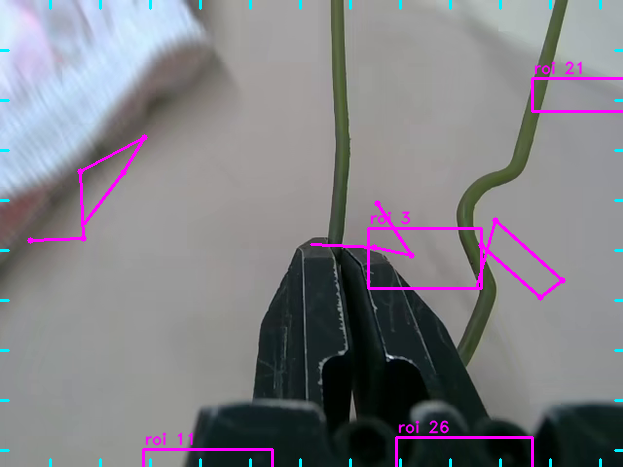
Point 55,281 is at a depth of 6 in.
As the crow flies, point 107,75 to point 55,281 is 3 in.
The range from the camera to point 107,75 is 6 in.
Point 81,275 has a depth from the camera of 6 in.
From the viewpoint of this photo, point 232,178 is 6 in away.
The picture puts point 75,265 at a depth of 6 in.
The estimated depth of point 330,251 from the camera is 3 in.
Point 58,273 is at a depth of 6 in.
